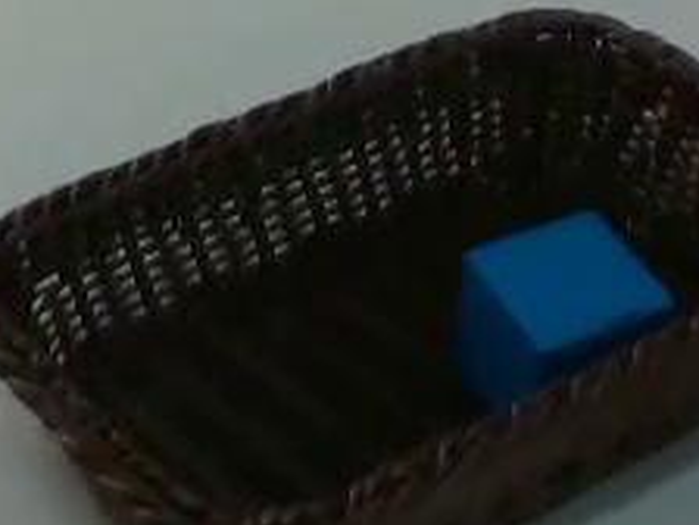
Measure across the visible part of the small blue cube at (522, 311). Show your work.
True size ≈ 6.5 cm
Endpoints: (456, 347), (632, 252)
Size in the image = √((632 − 456)² + (347 − 252)²) = 200 px
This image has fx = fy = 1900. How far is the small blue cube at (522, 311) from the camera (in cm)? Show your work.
Depth = focal length × true size ÷ size in the image = 1900 × 6.5 ÷ 200 = 61.8 cm
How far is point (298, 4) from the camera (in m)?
0.88
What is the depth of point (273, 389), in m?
0.65
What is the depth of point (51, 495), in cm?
62.7
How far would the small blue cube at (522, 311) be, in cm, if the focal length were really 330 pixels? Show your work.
Depth = focal length × true size ÷ size in the image = 330 × 6.5 ÷ 200 = 10.7 cm
